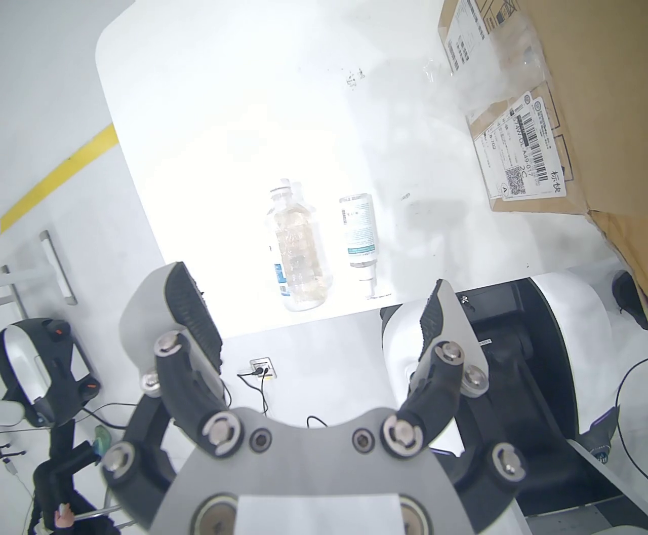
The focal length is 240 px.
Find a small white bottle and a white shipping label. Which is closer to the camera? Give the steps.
Small white bottle: pixel (358, 222), depth ≈ 31.5 cm
White shipping label: pixel (516, 149), depth ≈ 21.0 cm
Depths: 21.0 < 31.5
Answer: white shipping label
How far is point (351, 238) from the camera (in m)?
0.322
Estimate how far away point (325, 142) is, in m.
0.334
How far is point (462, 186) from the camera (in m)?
0.309
